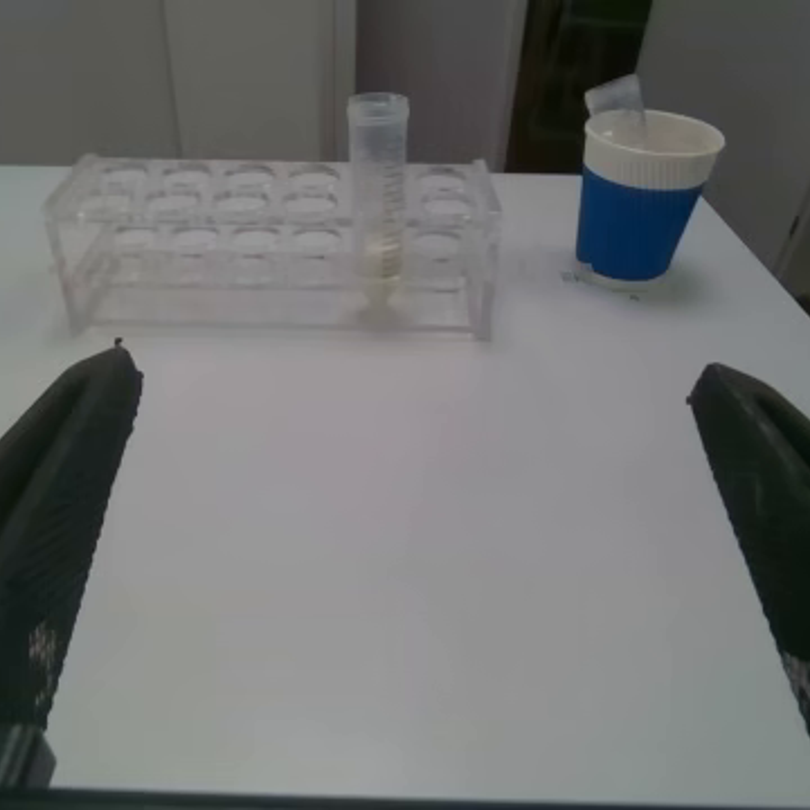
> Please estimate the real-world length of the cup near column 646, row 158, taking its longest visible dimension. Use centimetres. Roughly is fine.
10 cm.
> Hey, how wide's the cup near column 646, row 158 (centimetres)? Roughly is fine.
6 cm.
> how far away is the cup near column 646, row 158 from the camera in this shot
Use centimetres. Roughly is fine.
40 cm.
